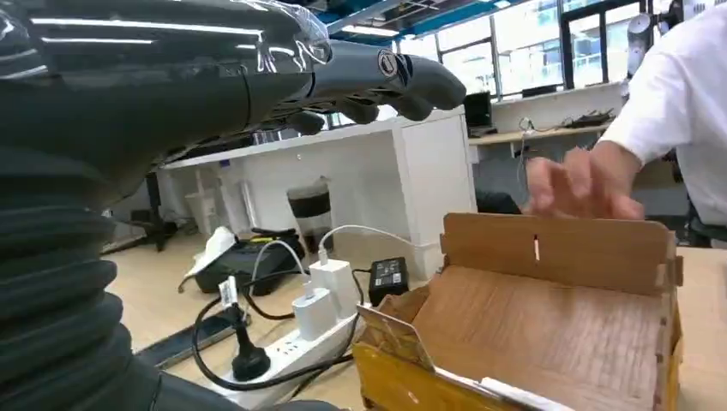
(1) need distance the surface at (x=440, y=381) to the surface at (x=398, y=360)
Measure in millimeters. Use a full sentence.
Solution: Measured in 3D, the distance from the surface at (x=440, y=381) to the surface at (x=398, y=360) is 37 millimeters.
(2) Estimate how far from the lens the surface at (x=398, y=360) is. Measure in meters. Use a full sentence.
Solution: The surface at (x=398, y=360) has a depth from the camera of 0.273 meters.
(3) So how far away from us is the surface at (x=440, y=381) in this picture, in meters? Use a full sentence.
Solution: The z-distance from the camera to the surface at (x=440, y=381) is 0.248 meters.
